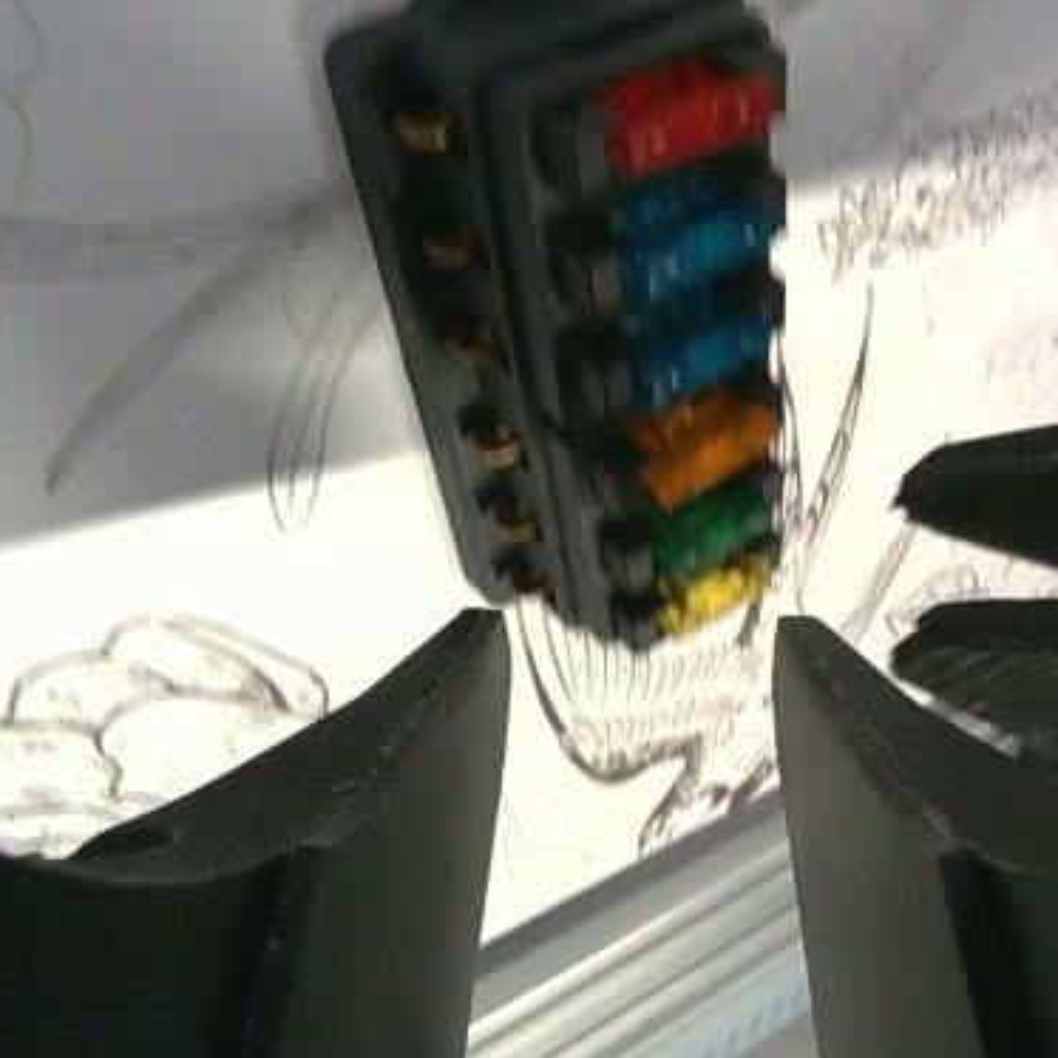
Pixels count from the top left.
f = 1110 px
gripper aperture needed for the red fuse at pixel <685, 112>? Answer in cm. Digits only.

1.0

How do the green fuse at pixel <727, 517> and the fuse box compare, which is closer to the camera?

fuse box

How far into the scene is the red fuse at pixel <685, 112>, counting from the camera? Answer in cm. Digits only.

11.6

